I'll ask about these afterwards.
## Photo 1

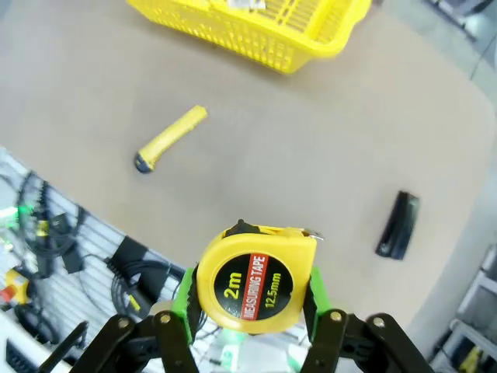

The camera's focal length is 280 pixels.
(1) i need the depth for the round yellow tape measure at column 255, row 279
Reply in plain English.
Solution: The round yellow tape measure at column 255, row 279 sits about 12.9 centimetres away.
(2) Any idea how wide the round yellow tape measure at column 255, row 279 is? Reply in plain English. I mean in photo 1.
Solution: Something like 5.3 centimetres.
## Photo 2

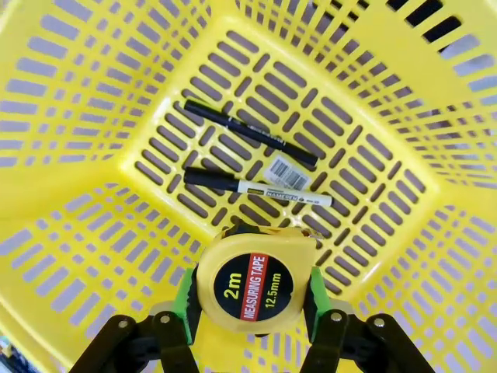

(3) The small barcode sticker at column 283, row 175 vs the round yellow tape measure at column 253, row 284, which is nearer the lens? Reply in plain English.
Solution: The round yellow tape measure is closest.
